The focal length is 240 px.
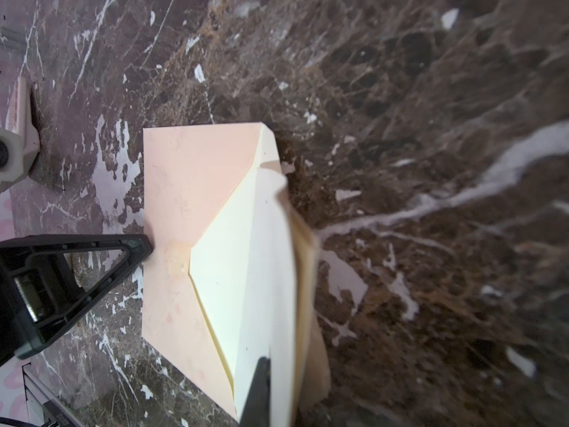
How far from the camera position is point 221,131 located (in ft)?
0.44

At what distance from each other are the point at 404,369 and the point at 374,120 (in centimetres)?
8.8

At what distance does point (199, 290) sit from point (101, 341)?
0.645 feet

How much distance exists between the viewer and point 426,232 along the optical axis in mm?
85

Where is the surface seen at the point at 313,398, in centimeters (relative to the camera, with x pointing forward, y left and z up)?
(11.3, -1.3, -8.1)

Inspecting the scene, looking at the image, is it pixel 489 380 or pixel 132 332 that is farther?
pixel 132 332

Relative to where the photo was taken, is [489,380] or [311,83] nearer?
[489,380]

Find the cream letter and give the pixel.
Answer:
(271, 259)

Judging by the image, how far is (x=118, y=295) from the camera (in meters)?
0.22

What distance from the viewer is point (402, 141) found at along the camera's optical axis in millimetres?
87

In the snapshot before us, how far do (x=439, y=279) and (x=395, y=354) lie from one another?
3.2cm

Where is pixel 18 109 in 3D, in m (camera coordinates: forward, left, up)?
(0.311, 0.373, 0.137)

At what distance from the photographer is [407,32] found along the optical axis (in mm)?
85

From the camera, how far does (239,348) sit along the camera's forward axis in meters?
0.13

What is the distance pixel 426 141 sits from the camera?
0.08 metres

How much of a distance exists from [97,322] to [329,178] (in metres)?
0.30

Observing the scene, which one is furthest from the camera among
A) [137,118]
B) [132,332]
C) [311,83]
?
[132,332]

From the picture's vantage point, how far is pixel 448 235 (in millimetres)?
82
